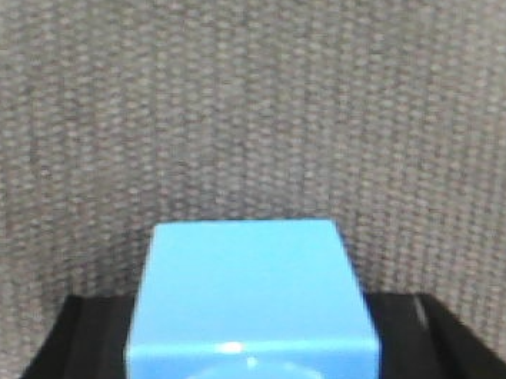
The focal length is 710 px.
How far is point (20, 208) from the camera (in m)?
0.12
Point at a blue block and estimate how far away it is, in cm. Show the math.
Position in the image: (255, 348)
Endpoints: (127, 372), (378, 370)
Size in pixels = sqrt((378 - 127)^2 + (372 - 370)^2) = 251 px
Physical size ≈ 3.0 cm
Depth = focal length * physical size / size in pixels = 710 * 3.0 / 251 = 8.5 cm
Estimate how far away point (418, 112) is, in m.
0.11
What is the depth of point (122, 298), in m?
0.11
